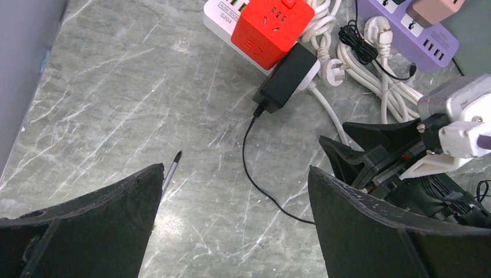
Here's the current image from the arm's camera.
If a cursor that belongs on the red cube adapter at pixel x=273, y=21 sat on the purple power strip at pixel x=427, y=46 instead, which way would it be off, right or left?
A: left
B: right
B
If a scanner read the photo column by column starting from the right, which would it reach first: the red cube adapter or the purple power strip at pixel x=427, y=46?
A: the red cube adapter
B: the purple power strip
B
